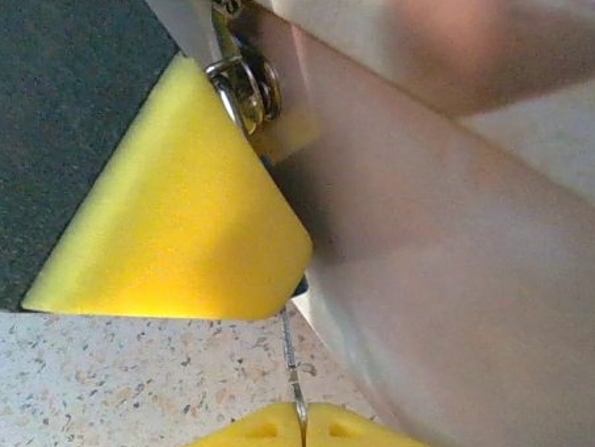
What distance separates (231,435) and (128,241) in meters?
0.035

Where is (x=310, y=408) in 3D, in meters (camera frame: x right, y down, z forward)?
(0.002, 0.031, 0.086)

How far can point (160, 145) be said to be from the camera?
0.062 meters

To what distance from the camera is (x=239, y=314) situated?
8.1cm

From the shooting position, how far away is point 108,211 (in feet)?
0.199

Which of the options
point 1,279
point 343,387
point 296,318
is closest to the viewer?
point 1,279

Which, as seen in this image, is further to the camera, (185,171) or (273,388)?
(273,388)

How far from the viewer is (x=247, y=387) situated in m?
0.165

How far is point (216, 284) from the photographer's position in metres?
0.075

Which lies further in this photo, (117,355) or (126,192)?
(117,355)

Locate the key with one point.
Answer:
[292, 360]

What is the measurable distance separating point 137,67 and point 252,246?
0.099ft

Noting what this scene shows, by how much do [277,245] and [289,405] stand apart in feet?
0.094

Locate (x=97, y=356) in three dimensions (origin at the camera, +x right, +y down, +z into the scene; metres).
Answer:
(-0.074, 0.050, 0.189)

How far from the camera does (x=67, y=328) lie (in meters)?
0.202

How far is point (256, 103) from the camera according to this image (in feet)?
0.297

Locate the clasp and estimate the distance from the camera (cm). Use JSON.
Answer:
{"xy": [244, 83], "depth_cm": 9.0}

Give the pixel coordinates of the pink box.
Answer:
(493, 316)

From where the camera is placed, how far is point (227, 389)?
16.6 cm

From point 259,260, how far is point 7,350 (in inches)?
6.73
